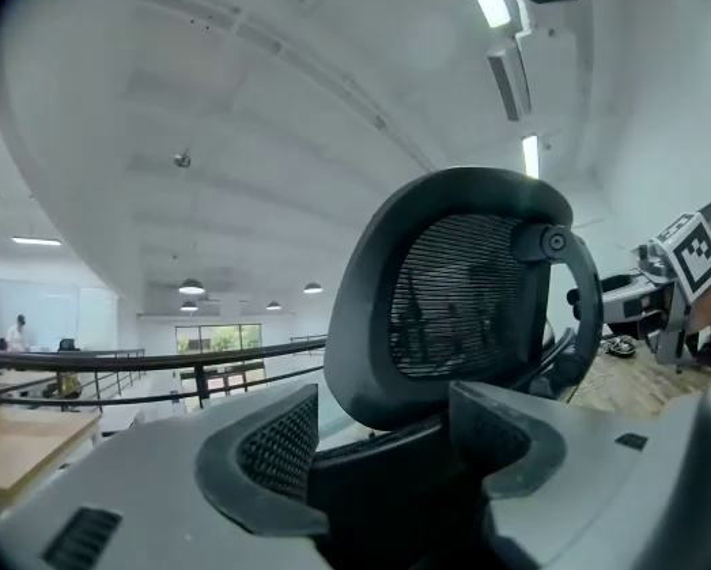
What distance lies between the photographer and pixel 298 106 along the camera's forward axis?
2.39m

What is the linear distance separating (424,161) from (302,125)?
2.22 m

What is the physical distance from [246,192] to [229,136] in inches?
56.97

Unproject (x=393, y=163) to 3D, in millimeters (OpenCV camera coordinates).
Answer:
(696, -2411, 3690)

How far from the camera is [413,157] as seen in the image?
3293 mm

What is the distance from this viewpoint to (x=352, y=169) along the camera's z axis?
3.80 m

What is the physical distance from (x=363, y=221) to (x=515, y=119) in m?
4.50

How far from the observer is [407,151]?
10.362 feet

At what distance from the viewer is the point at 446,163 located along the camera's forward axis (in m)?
3.43

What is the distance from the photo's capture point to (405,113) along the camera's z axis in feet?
8.01

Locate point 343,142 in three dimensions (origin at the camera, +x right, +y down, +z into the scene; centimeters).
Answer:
(-26.9, -242.7, 313.0)

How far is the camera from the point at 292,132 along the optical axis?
2.83 metres

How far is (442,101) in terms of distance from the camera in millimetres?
2182

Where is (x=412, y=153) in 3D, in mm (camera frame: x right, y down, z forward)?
(947, -2358, 3190)

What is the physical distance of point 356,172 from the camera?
3882mm

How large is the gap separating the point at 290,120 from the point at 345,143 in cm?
99.4
